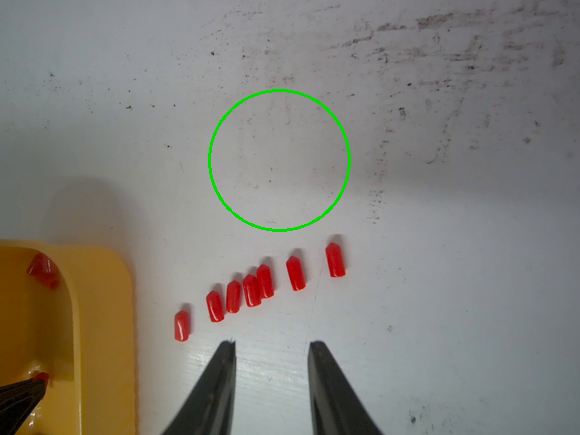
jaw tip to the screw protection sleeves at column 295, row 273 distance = 10.1 centimeters
